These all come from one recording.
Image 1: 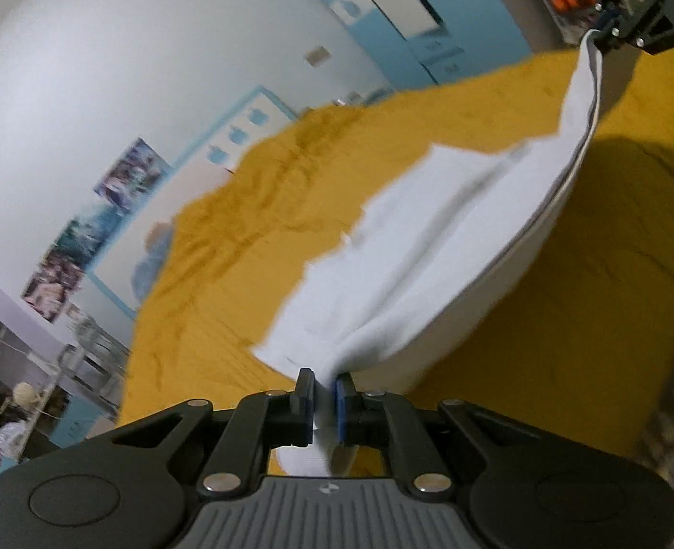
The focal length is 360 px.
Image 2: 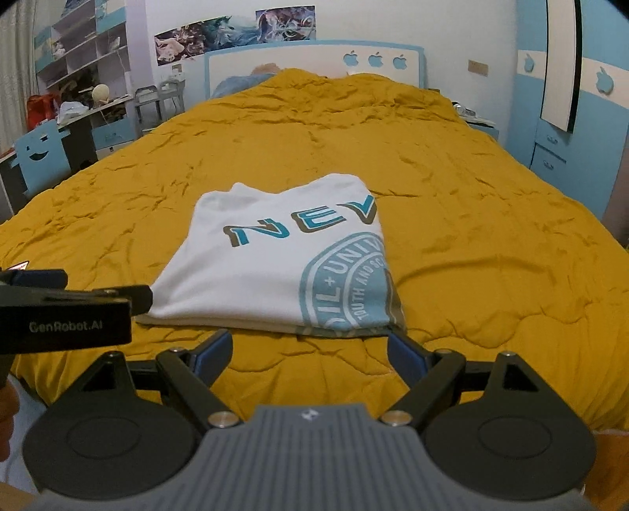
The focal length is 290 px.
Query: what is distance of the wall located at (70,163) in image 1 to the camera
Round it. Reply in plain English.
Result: 1.7 m or so.
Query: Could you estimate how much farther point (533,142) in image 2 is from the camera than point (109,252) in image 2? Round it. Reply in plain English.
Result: 1.2 m farther.
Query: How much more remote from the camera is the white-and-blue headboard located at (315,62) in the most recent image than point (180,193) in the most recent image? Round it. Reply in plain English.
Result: Close to 1.2 m.
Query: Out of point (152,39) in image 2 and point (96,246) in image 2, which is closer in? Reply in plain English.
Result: Point (96,246) in image 2 is the nearer one.
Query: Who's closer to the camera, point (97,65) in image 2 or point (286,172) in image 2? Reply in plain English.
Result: The closer one is point (286,172) in image 2.
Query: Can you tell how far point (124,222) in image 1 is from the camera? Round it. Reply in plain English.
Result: It's 1.9 m away.
